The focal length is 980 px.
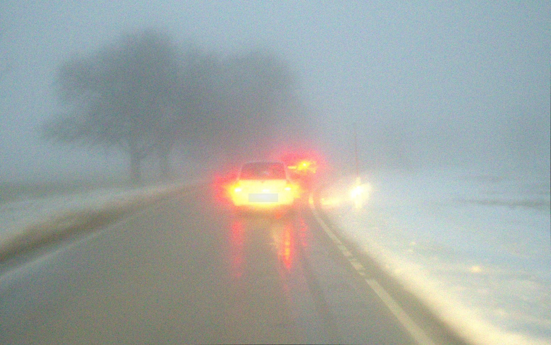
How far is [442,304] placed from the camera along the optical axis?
10075 millimetres

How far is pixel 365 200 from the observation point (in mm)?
23976

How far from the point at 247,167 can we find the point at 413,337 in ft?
52.1

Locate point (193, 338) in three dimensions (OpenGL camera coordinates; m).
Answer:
(-0.67, -1.40, -8.17)

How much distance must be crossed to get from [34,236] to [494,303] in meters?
11.1

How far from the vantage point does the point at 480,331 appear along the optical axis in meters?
8.28

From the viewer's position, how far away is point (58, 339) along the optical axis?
813 cm

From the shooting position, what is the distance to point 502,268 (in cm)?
1270

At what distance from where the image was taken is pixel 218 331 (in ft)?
28.3

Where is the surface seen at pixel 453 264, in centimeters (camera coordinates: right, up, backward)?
(237, -125, -1297)

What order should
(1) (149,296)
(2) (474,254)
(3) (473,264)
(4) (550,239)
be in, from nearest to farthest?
(1) (149,296), (3) (473,264), (2) (474,254), (4) (550,239)

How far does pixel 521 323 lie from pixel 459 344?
0.79 metres

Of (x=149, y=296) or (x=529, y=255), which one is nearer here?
(x=149, y=296)

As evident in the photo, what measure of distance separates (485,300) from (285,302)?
81.4 inches

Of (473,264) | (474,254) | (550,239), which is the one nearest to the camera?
(473,264)

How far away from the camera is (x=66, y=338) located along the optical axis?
26.7 ft

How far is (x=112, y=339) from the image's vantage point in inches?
321

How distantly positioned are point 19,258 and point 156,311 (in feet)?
19.3

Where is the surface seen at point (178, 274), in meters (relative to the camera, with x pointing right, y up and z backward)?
(-1.22, -1.34, -12.53)

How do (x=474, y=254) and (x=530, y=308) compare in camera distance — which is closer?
(x=530, y=308)

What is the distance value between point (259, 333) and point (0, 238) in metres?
9.61

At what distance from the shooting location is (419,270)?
1230cm
